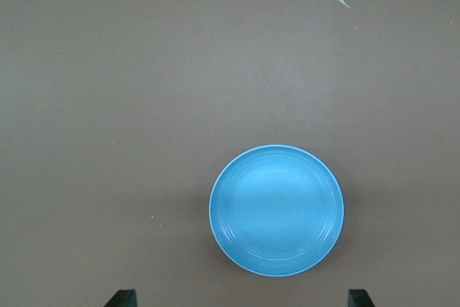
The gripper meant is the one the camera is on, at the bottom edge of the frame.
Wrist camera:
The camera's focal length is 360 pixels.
**Question:** State the lateral offset of the blue plate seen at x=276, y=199 with respect to the gripper tips.
**Answer:** 2.5 cm to the right

**Question:** Along the approach axis only, how far from the fingertips to the blue plate?
**Answer:** ~37.4 cm

